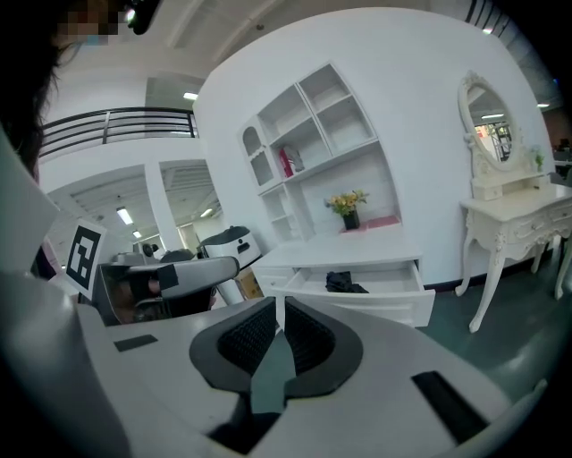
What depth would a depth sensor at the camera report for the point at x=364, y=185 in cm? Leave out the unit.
90.0
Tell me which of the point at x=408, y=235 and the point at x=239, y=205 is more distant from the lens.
point at x=239, y=205
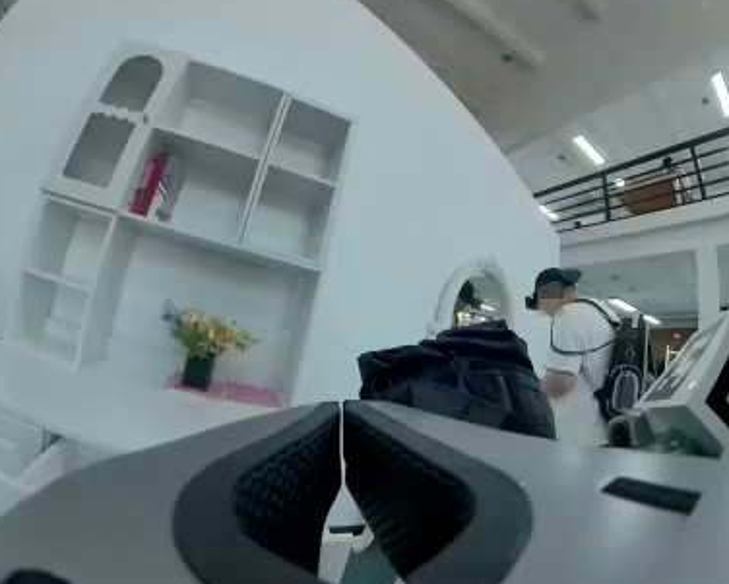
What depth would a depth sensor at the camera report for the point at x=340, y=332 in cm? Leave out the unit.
128.4
